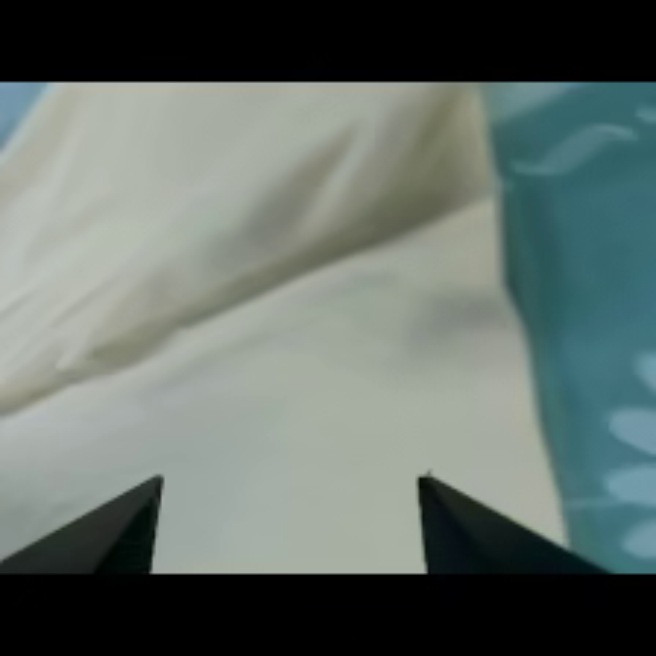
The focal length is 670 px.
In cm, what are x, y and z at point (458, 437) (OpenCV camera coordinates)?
(6.4, 2.7, 24.6)

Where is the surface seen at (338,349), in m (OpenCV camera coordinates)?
(0.022, -0.006, 0.271)

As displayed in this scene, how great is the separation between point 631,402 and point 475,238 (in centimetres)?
7.0

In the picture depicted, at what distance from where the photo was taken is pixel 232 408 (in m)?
0.323

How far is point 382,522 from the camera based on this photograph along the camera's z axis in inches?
11.00

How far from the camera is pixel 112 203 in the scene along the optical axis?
1.172 ft

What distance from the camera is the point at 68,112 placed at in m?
0.367

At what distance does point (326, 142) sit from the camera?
25.8 cm

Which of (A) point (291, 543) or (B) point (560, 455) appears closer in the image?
(B) point (560, 455)

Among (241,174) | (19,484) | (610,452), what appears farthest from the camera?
(19,484)

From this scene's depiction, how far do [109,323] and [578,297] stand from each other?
257mm

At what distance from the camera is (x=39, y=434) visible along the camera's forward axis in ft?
1.523

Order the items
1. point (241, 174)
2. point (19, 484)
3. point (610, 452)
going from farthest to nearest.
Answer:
1. point (19, 484)
2. point (241, 174)
3. point (610, 452)

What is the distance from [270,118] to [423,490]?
0.546 feet

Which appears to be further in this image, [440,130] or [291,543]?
[291,543]

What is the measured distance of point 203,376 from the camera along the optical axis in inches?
13.16

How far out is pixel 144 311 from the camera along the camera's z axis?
357 millimetres

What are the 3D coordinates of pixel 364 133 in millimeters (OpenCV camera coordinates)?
(29, -85, 246)

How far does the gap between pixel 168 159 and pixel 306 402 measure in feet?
0.446

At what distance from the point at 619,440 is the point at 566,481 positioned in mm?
24

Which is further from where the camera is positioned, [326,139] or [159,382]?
[159,382]

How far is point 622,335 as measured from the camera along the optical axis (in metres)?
0.200

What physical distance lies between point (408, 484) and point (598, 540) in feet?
0.233
